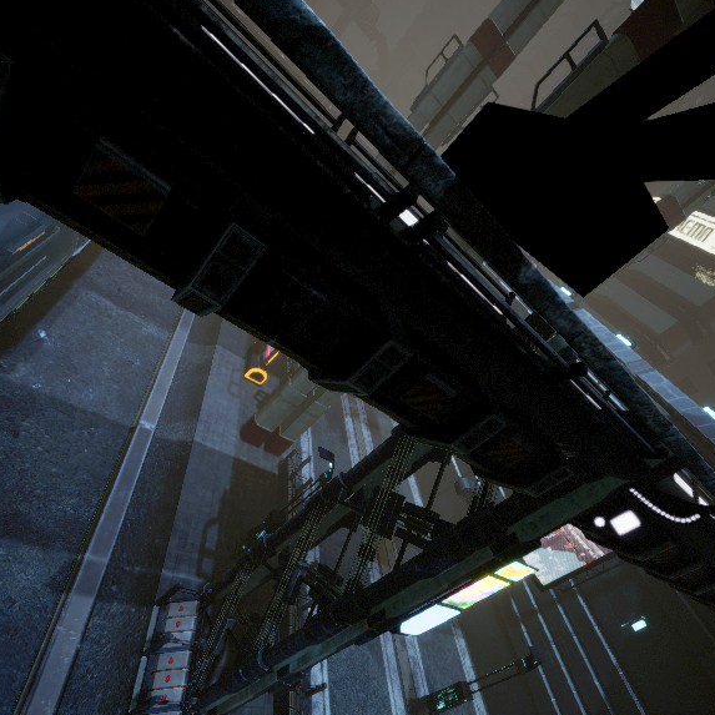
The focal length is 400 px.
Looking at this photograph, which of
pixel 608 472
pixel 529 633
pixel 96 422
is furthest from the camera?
pixel 529 633

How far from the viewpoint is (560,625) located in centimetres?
1582

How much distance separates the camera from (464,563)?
664 cm

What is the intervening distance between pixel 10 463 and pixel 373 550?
450 inches

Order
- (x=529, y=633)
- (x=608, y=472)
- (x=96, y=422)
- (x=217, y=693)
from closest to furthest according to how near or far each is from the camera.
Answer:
(x=608, y=472) → (x=217, y=693) → (x=96, y=422) → (x=529, y=633)

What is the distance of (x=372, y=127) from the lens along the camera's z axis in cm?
139

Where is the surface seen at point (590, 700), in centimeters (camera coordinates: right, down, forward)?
(840, 1239, 1401)

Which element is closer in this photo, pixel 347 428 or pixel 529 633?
pixel 529 633

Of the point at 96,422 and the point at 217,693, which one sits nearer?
the point at 217,693

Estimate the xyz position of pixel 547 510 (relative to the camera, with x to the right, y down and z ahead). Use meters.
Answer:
(2.73, 2.22, 5.70)

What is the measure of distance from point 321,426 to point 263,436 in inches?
220

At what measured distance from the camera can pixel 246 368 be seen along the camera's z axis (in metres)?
20.7

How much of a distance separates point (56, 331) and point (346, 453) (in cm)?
1462

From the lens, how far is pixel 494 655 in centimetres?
1720

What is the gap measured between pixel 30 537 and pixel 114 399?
5.91 m

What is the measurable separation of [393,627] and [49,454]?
11869 millimetres

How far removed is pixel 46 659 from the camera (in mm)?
8685

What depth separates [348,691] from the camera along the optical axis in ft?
41.7

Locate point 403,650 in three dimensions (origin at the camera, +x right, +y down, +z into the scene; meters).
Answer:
(1.83, 11.70, 15.43)

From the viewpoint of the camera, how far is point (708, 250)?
30911 millimetres

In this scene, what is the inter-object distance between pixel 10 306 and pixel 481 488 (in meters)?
13.6

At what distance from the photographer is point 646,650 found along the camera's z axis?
13.8 meters

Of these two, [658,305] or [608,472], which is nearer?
[608,472]
